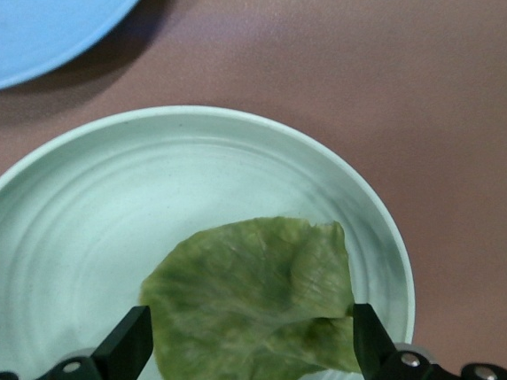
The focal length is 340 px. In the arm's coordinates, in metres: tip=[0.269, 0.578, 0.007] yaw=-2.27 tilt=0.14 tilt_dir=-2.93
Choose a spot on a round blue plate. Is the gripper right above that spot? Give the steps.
Round blue plate: at (48, 15)
Spot straight below the gripper: (253, 309)
Error right in the image: about -0.074 m
Error up in the image: about 0.128 m
Image right, in the arm's axes = (cos(yaw), sin(yaw)) = (cos(-2.27), sin(-2.27)) = (-0.644, -0.765)
Image up, in the arm's axes = (-sin(yaw), cos(yaw)) = (0.765, -0.644)
Move = error right * image right + error up * image up = -0.074 * (-0.644, -0.765) + 0.128 * (0.765, -0.644) = (0.146, -0.026) m
Goal = tip + move = (0.269, 0.578) + (0.146, -0.026) = (0.415, 0.552) m
Length of the move = sqrt(0.146^2 + (-0.026)^2) = 0.148 m
Lined up (within 0.02 m)? 0.148 >= 0.02, so no
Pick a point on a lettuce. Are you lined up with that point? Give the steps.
Lettuce: at (249, 298)
Spot straight below the gripper: (253, 309)
Error right in the image: about -0.002 m
Error up in the image: about 0.012 m
Image right, in the arm's axes = (cos(yaw), sin(yaw)) = (cos(-2.27), sin(-2.27)) = (-0.644, -0.765)
Image up, in the arm's axes = (-sin(yaw), cos(yaw)) = (0.765, -0.644)
Move = error right * image right + error up * image up = -0.002 * (-0.644, -0.765) + 0.012 * (0.765, -0.644) = (0.010, -0.006) m
Goal = tip + move = (0.269, 0.578) + (0.010, -0.006) = (0.279, 0.572) m
Length of the move = sqrt(0.010^2 + (-0.006)^2) = 0.012 m
Lined up (within 0.02 m)? 0.012 < 0.02, so yes
